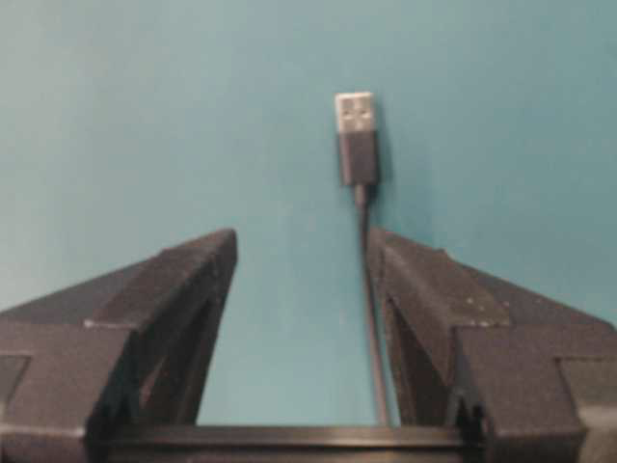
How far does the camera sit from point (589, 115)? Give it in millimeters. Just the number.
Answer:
179
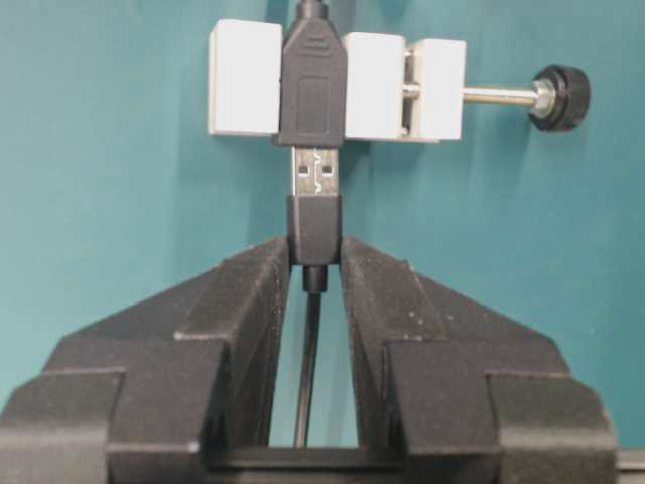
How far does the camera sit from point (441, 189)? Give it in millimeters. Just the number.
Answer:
77
